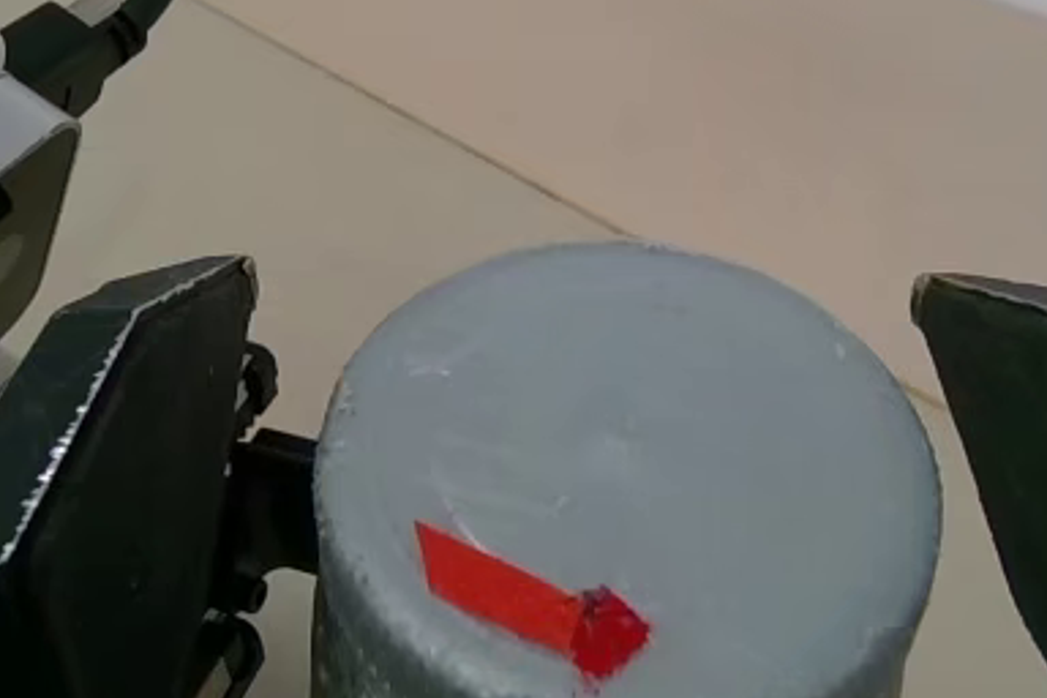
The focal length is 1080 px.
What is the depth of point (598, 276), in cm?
9.6
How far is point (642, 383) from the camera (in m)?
0.087
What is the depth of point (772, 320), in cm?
9.3
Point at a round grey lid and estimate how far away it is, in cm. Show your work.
Location: (636, 421)
Opposite edges: (322, 437), (931, 573)
Size in pixels = sqrt((931 - 322)^2 + (573 - 437)^2) = 624 px
Actual size: about 4.6 cm
Distance from the camera = focal length * actual size / size in pixels = 1080 * 4.6 / 624 = 8.0 cm
